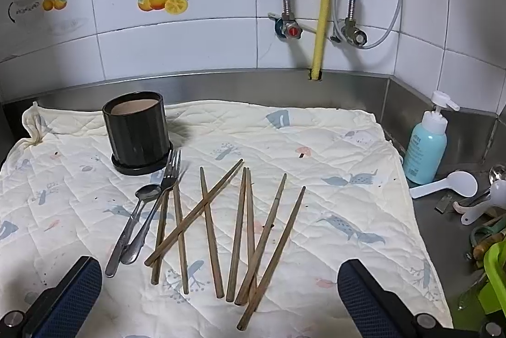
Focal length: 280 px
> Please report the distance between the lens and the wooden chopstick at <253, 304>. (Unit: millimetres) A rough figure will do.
257
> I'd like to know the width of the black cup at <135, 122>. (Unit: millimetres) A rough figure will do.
97
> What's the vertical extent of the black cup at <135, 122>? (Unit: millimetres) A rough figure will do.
106
